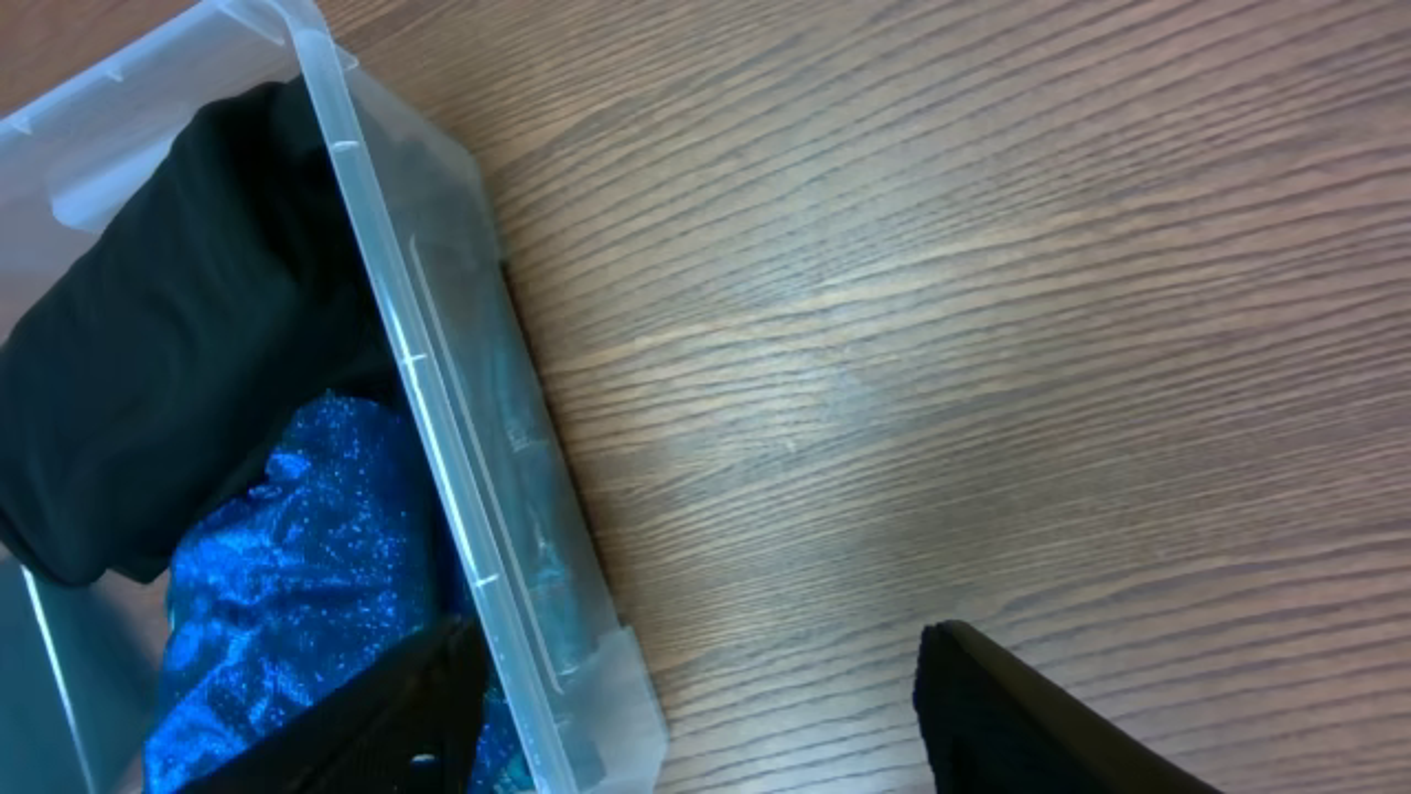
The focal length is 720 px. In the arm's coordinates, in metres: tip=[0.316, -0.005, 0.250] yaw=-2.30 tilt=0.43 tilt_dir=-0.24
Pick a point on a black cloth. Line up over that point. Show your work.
Black cloth: at (203, 323)
Going straight down, the gripper lands at: (816, 440)
Gap right in the image ≈ -0.212 m
Gap up in the image ≈ 0.052 m
Image right, in the arm's axes = (cos(yaw), sin(yaw)) = (cos(-2.30), sin(-2.30)) = (-0.666, -0.746)
Image up, in the arm's axes = (-sin(yaw), cos(yaw)) = (0.746, -0.666)
Move = gap right × image right + gap up × image up = -0.212 × (-0.666, -0.746) + 0.052 × (0.746, -0.666) = (0.180, 0.124) m
Goal = tip + move = (0.316, -0.005) + (0.180, 0.124) = (0.496, 0.119) m
Length of the move = √(0.180² + 0.124²) = 0.219 m
Lined up before moving (within 0.02 m)? 0.219 ≥ 0.02, so no
